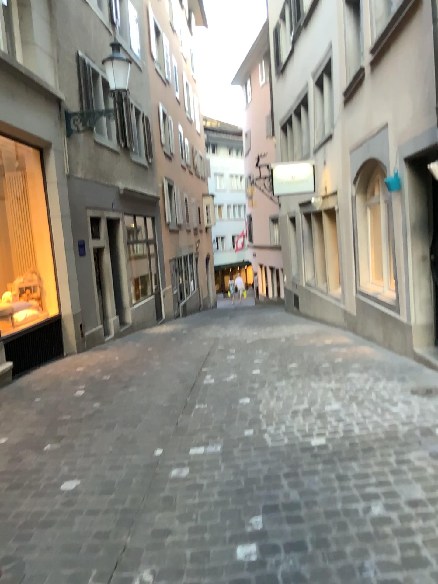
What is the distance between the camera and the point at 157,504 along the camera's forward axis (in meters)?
2.70

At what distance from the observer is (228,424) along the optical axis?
155 inches

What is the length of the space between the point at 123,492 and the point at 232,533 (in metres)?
0.82

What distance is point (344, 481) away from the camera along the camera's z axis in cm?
274

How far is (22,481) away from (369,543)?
2127mm

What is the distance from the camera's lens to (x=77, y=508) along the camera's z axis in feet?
8.83

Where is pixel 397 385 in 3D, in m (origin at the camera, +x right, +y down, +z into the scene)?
(1.65, 0.92, 4.45)

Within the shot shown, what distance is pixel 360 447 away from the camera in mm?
3180

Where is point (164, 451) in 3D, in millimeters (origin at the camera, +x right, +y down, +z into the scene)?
(-387, 1197, 3469)

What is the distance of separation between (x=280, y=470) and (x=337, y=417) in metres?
0.98

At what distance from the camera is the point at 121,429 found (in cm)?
402

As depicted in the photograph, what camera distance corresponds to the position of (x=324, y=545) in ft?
7.13

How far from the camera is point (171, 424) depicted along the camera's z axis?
4.07m

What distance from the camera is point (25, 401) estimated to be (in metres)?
4.99

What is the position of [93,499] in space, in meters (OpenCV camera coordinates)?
(-0.72, 1.24, 2.79)
